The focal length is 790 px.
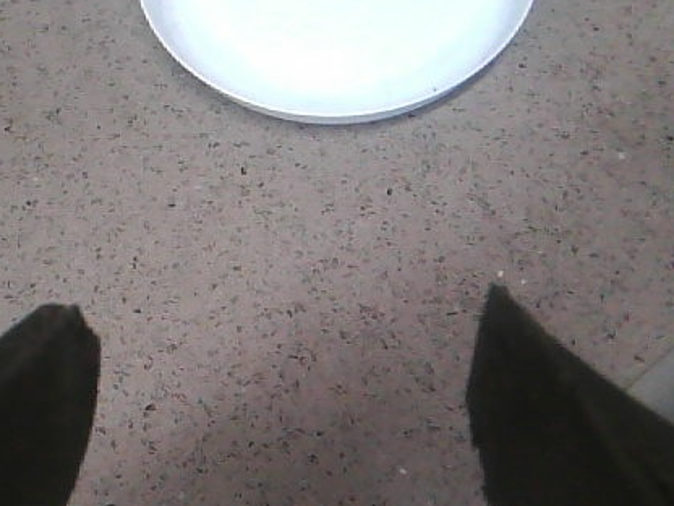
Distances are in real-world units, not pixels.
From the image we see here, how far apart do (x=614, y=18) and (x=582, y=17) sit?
14 mm

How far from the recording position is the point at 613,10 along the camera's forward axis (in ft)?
1.19

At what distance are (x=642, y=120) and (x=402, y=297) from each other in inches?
5.10

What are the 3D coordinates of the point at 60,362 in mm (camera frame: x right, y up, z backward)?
(-35, -14, -101)

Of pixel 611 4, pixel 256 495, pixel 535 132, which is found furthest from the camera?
pixel 611 4

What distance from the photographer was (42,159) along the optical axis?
1.091 ft

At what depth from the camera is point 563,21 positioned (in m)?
0.36

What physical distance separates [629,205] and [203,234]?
6.69 inches

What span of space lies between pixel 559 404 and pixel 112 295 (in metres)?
0.24

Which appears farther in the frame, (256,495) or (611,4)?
(611,4)

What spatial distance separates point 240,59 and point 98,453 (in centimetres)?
17.4

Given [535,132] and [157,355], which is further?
[535,132]

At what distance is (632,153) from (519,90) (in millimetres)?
53

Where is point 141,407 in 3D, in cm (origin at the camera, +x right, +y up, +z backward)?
(-7.1, -5.6, -29.1)

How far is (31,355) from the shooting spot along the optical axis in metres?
0.09

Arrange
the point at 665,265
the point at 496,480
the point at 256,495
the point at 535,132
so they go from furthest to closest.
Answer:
the point at 535,132 > the point at 665,265 > the point at 256,495 > the point at 496,480

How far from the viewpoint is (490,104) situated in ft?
1.13

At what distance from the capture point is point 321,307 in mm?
307

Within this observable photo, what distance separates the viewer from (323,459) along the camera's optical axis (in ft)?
0.93

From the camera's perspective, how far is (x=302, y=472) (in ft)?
0.93

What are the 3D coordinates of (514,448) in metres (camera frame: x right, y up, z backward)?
(0.022, -0.024, -0.105)

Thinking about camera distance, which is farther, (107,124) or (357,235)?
(107,124)

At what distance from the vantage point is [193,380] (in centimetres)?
29.5
